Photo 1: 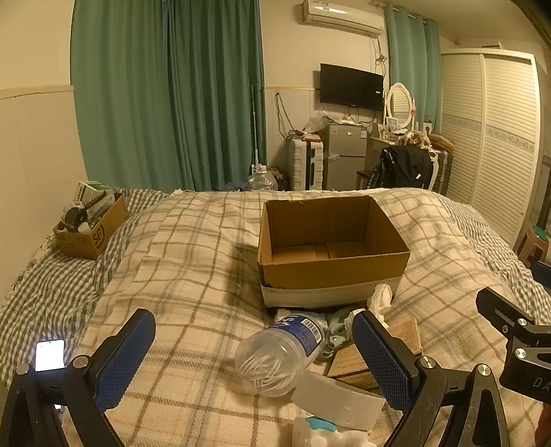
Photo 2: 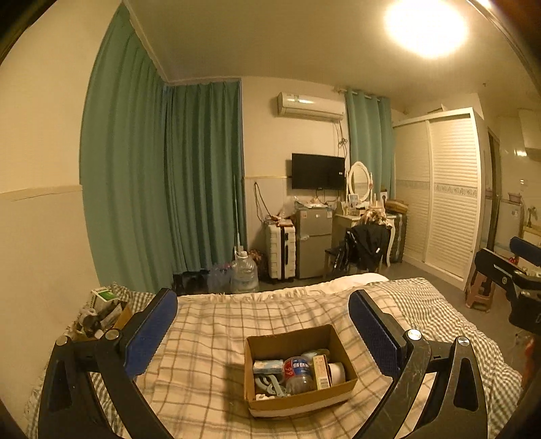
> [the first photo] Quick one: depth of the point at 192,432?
About 12.0 centimeters from the camera.
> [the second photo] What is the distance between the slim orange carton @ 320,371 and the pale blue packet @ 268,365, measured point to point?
Best guess: 13.7 centimeters.
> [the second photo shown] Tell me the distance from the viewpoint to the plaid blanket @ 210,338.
About 52.5 centimeters.
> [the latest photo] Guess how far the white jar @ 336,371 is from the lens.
About 33.9 centimeters from the camera.
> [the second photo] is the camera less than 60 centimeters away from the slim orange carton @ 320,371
Yes.
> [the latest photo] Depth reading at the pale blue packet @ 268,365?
43.1 centimeters from the camera.
